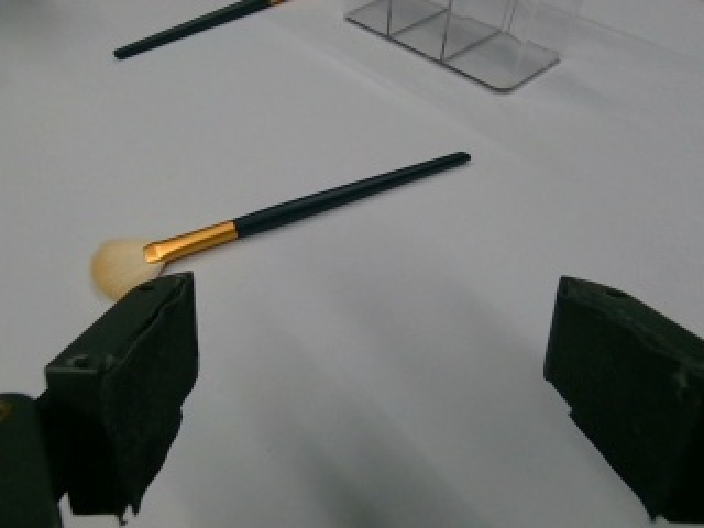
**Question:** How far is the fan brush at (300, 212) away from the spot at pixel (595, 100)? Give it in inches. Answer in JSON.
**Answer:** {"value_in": 6.7}

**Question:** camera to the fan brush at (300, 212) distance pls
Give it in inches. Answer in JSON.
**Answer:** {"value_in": 7.7}

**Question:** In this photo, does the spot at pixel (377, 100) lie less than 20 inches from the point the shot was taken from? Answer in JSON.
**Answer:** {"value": true}

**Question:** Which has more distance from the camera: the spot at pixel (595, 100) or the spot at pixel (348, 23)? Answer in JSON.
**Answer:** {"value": "spot at pixel (348, 23)"}

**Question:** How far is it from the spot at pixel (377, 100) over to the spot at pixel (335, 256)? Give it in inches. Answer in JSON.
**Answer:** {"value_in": 4.3}

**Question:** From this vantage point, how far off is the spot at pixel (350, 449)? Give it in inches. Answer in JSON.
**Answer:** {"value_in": 5.5}

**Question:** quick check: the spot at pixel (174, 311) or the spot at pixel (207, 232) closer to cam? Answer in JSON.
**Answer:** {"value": "spot at pixel (174, 311)"}

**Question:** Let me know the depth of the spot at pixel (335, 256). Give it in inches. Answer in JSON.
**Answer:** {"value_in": 7.3}

